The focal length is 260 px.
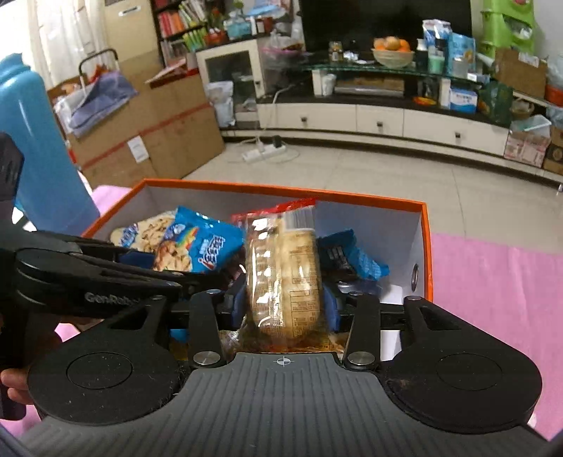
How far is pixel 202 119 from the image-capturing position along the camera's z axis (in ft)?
4.630

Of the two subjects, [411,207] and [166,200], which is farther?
[166,200]

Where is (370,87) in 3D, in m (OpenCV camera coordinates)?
(0.432, -0.691, 1.185)

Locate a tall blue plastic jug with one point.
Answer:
[39,151]

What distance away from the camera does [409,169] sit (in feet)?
3.817

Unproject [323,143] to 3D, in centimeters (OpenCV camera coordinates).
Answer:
(20.8, -44.4, 146.1)

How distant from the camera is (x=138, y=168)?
1.242 meters

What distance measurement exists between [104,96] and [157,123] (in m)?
0.468

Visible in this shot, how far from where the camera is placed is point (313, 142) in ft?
4.874

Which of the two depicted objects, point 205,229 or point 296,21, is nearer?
point 205,229

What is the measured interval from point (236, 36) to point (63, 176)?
1.449 metres

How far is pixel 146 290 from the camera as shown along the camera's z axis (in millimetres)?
112

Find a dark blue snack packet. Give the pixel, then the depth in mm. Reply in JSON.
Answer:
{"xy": [352, 257], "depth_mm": 170}

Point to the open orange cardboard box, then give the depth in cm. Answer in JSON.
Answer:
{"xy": [424, 246], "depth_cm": 14.9}

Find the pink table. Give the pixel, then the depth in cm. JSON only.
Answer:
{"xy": [500, 281], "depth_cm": 21.0}

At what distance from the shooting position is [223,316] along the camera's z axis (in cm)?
9.0

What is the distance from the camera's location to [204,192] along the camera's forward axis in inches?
9.54

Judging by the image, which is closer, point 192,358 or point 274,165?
point 192,358

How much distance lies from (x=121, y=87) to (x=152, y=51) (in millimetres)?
843

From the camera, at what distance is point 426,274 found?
0.436ft

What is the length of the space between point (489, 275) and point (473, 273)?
21mm
